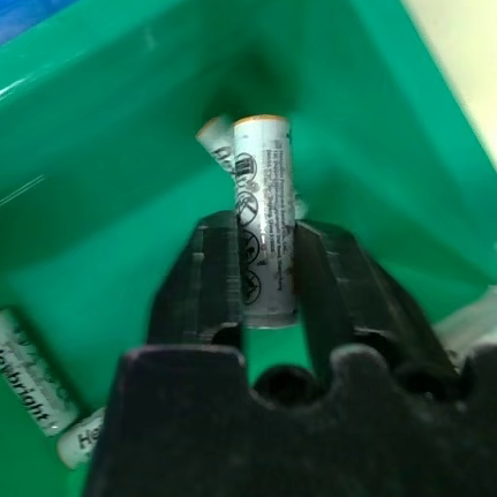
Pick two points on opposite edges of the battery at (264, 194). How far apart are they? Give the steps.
True size ≈ 4.9 cm
Edges: (259, 116), (274, 327)
Size in pixels = √((274 - 259)² + (327 - 116)²) = 212 px
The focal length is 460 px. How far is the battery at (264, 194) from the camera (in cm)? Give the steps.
Depth = focal length · true size / size in pixels = 460 · 4.9 / 212 = 10.6 cm
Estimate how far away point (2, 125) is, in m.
0.101
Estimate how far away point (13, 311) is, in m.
0.167
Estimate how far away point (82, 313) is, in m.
0.171
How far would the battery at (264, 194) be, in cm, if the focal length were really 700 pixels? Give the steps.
Depth = focal length · true size / size in pixels = 700 · 4.9 / 212 = 16.2 cm
